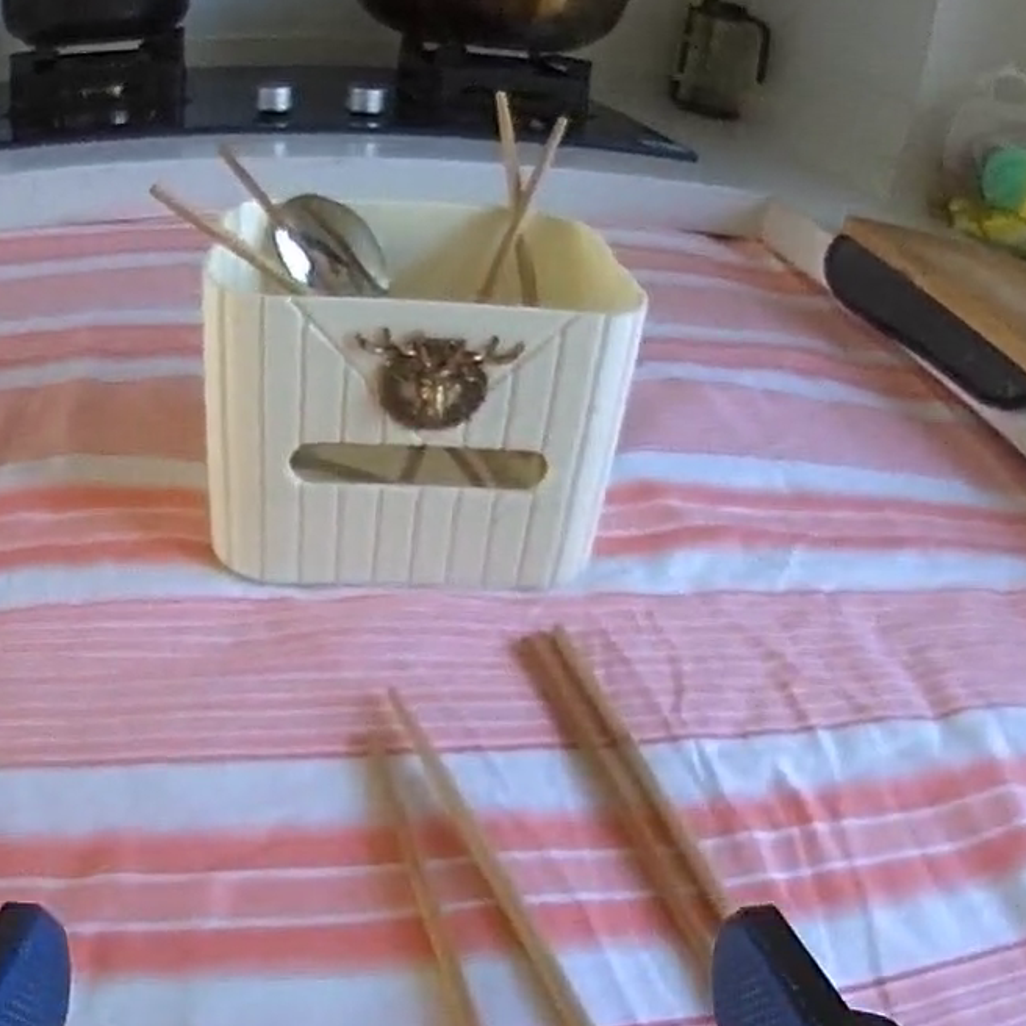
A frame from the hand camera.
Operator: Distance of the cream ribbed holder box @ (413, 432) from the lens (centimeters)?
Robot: Looks like 34.3 centimeters.
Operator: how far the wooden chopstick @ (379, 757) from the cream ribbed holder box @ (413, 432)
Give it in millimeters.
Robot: Roughly 117 millimeters.
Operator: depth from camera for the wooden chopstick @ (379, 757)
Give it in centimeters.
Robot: Approximately 32.5 centimeters.
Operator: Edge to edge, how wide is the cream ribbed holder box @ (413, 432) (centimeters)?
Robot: Best guess: 15.5 centimeters.
